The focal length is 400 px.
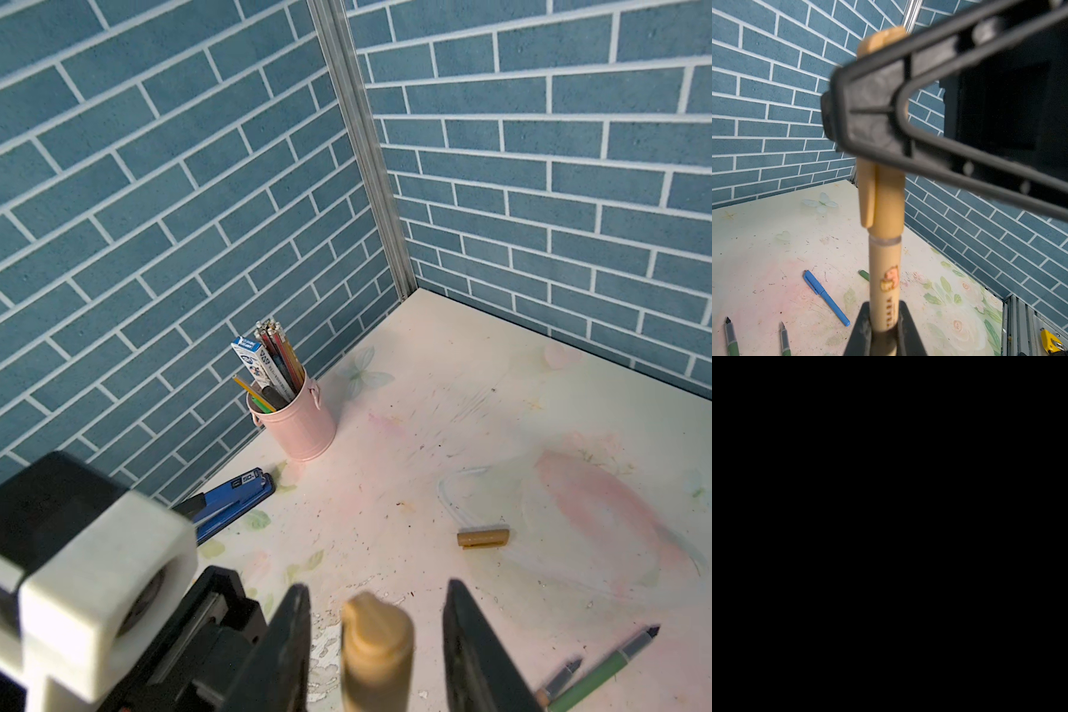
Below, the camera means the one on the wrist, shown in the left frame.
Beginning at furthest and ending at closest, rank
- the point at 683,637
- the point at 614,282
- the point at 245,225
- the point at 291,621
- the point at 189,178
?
1. the point at 245,225
2. the point at 189,178
3. the point at 614,282
4. the point at 683,637
5. the point at 291,621

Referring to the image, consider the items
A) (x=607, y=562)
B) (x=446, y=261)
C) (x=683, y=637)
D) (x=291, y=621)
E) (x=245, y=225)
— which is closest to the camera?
(x=291, y=621)

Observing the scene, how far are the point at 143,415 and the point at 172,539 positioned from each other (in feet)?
1.897

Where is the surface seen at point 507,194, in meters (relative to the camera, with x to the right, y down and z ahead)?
(0.200, -0.198, 0.530)

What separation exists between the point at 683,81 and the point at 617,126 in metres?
0.058

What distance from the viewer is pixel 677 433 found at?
46.2cm

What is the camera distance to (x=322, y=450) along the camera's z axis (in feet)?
1.996

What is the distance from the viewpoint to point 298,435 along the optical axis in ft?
1.877

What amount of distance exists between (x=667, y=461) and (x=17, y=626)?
56.2 cm

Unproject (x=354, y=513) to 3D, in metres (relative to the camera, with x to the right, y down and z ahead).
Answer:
(-0.002, 0.196, 0.527)

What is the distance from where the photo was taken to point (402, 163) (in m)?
0.648

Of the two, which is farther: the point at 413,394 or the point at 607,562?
the point at 413,394

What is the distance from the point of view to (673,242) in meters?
0.409

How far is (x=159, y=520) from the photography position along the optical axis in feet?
0.327

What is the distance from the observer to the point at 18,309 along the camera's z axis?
1.545ft

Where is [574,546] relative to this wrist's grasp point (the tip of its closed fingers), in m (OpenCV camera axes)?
(0.233, 0.137, 0.326)

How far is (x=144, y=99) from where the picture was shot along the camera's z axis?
47.9 cm

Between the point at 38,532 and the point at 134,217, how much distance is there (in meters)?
0.505

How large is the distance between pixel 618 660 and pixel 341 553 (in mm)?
295

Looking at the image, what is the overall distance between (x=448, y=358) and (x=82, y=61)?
572 mm

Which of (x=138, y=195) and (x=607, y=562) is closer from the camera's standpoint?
(x=607, y=562)

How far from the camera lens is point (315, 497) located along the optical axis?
1.838ft

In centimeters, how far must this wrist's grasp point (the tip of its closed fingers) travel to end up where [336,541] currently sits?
44.7

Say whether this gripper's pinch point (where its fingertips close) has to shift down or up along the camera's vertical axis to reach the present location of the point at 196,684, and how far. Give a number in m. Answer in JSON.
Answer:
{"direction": "down", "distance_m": 0.049}

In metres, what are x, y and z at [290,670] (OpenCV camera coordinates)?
(-0.012, 0.054, 0.072)

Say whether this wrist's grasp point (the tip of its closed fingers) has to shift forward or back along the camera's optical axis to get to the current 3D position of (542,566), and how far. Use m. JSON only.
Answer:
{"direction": "forward", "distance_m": 0.323}

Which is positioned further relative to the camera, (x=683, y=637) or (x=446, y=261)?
(x=446, y=261)
